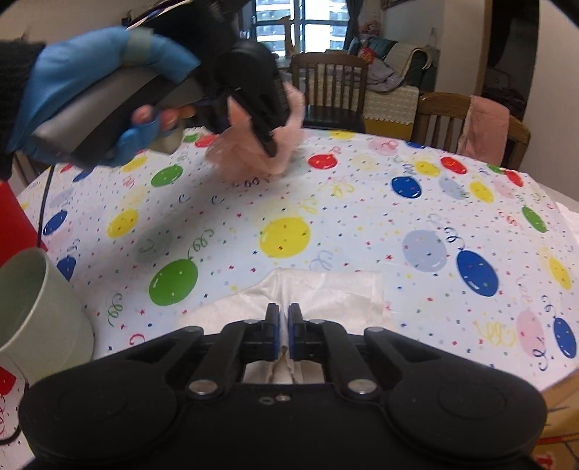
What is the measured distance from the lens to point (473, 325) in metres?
0.16

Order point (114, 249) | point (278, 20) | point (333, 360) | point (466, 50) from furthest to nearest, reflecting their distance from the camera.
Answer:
point (278, 20) → point (466, 50) → point (114, 249) → point (333, 360)

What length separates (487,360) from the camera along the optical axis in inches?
5.48

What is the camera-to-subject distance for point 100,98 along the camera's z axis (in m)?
0.09

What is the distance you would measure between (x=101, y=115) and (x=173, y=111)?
0.06 meters

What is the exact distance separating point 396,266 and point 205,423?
0.19m

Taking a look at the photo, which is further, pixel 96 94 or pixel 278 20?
pixel 278 20

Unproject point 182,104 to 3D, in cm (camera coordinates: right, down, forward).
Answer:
(-7.1, -10.0, 16.0)

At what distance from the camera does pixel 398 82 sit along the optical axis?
1297 mm

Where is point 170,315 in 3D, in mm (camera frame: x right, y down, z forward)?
(-83, 49, 181)

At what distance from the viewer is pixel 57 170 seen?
40.3cm

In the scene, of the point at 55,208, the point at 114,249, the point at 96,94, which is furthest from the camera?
the point at 55,208

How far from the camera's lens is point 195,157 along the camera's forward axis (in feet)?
1.16

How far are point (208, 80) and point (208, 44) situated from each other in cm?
3.2

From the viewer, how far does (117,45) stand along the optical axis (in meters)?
0.09

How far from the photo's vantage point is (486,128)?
60.2 centimetres

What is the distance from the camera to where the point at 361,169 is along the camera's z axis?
30.7 centimetres

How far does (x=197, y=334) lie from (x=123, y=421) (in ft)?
0.15

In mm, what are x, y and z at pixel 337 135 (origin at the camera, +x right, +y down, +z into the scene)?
(82, -169, 379)

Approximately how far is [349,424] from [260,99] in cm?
20.5

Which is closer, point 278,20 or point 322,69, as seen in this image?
point 322,69

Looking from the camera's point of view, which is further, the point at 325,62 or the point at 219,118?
the point at 325,62

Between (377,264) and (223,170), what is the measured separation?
18.7 cm
